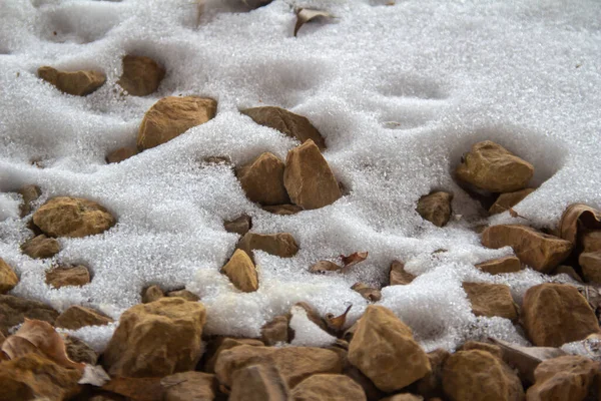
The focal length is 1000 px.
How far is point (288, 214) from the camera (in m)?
0.64
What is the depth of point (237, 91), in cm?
73.4
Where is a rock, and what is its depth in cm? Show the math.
Pixel: (156, 339)
Endpoints: (104, 364), (205, 316)
Size in the image = √((205 - 104)² + (364 - 316)²) = 112 px
Real size ≈ 5.9 cm
Distance from the camera = focal length × real size / size in the image = 1000 × 5.9 / 112 = 52.7 cm
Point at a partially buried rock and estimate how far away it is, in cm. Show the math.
Pixel: (173, 118)
Endpoints: (137, 136), (214, 100)
Size in the image = √((214 - 137)² + (136 - 100)²) = 85 px
Real size ≈ 5.9 cm
Distance from the camera = focal length × real size / size in the image = 1000 × 5.9 / 85 = 69.4 cm
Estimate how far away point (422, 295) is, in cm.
56.6
